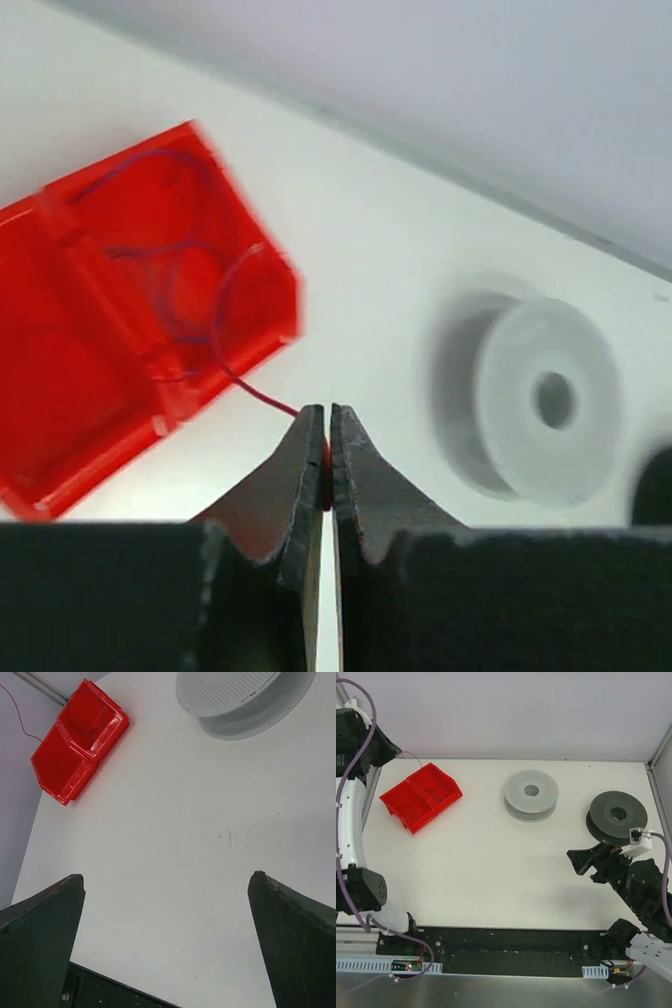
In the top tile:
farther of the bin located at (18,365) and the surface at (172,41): The surface at (172,41)
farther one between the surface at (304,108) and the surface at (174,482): The surface at (304,108)
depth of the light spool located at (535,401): 581 millimeters
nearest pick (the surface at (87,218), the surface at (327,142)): The surface at (87,218)
